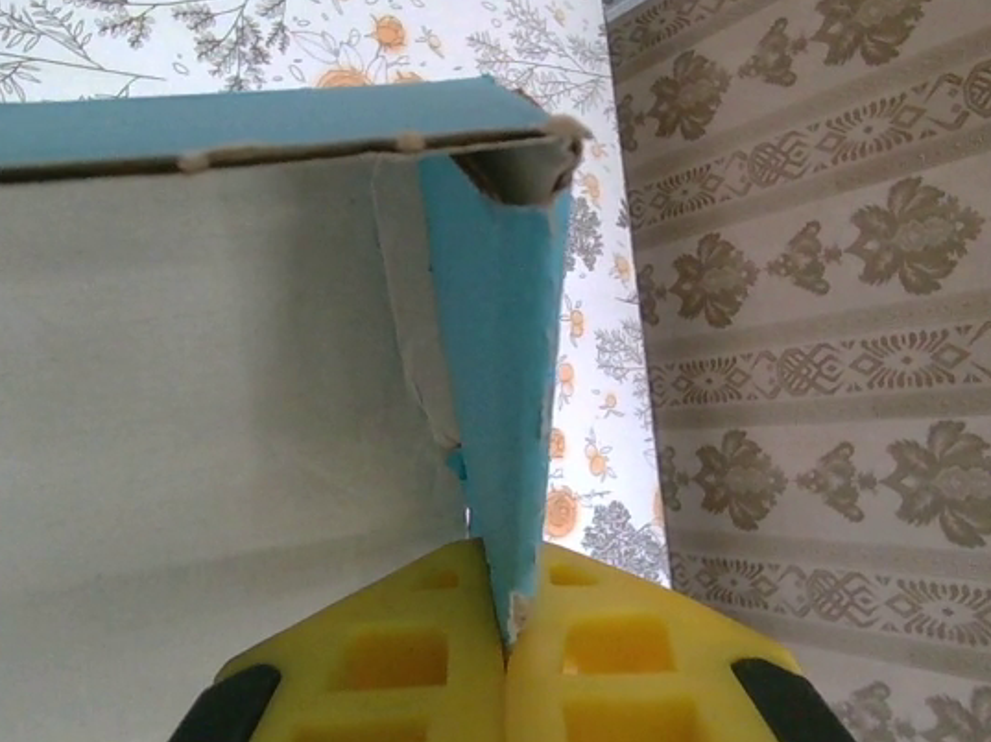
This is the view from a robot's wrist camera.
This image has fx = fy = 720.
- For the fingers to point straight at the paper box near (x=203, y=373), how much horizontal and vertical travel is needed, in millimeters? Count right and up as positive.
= (-48, 13)
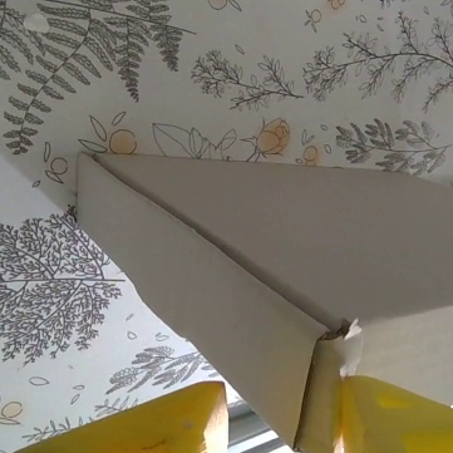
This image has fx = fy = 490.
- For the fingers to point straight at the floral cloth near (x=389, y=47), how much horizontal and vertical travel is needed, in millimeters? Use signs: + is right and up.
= (58, 44)
